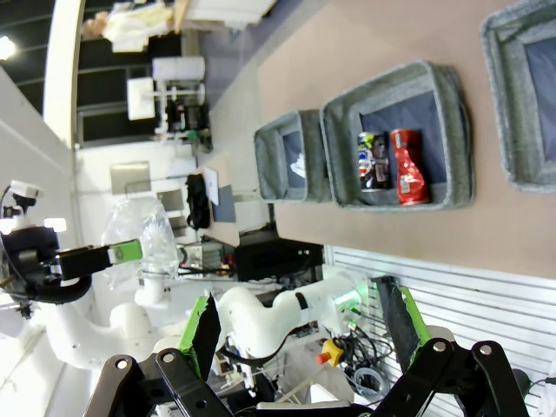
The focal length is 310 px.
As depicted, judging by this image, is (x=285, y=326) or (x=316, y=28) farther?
(x=285, y=326)

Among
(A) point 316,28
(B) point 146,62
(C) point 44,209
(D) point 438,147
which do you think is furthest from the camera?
(B) point 146,62

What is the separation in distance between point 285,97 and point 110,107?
5.843 meters

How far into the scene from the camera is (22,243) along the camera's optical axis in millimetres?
293

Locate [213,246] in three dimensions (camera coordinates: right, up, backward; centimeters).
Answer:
(-47.2, -21.9, -235.3)

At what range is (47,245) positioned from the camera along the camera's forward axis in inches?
12.38

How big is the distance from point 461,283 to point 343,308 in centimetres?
39.5

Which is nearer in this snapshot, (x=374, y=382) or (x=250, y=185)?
(x=374, y=382)

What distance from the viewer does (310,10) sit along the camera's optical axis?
206.1 cm

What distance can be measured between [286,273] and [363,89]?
1749 mm

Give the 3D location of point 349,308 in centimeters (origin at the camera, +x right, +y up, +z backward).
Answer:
(22.2, -27.7, -92.0)

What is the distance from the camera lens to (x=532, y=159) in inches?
12.41

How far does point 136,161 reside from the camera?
5.734m

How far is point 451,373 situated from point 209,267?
221.2 cm

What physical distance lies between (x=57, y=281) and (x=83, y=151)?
612.9 centimetres

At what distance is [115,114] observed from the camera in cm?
546.0

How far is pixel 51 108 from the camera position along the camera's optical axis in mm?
4553

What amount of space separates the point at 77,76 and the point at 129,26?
3506 mm

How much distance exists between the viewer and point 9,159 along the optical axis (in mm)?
2180

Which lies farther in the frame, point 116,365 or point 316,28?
point 316,28

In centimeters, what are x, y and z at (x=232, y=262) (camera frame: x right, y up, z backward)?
(-28.2, -29.4, -202.1)

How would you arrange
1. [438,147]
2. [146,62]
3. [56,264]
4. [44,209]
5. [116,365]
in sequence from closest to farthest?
[116,365] → [56,264] → [438,147] → [44,209] → [146,62]

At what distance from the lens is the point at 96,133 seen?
532.0 cm
